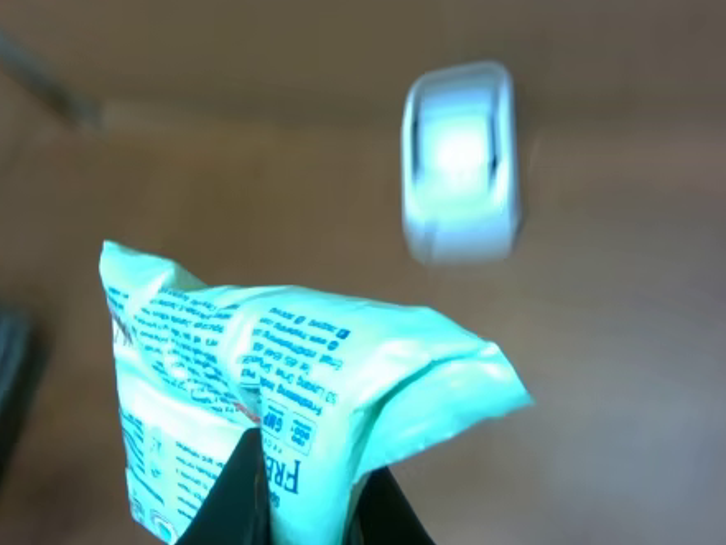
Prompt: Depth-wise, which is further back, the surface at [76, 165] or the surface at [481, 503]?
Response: surface at [76, 165]

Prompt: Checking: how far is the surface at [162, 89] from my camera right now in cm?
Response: 64.8

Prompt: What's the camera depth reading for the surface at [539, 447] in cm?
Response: 42.5

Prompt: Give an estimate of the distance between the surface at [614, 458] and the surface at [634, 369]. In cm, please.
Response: 7.0

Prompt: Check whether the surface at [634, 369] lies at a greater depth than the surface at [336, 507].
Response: Yes

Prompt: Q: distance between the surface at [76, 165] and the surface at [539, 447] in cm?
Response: 74.5

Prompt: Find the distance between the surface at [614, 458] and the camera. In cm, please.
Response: 40.7

